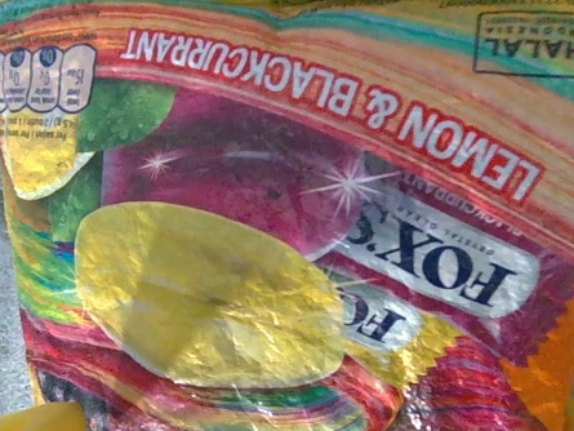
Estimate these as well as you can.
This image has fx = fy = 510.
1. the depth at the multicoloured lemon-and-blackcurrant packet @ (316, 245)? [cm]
About 7.5 cm.
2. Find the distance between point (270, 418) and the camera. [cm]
I'd say 8.3 cm.
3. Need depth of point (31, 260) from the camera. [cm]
Depth: 9.7 cm.
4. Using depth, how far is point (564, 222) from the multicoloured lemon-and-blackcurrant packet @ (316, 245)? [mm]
Estimated: 35 mm.
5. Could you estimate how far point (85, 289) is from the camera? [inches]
3.6 in.
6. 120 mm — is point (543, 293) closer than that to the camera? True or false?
true
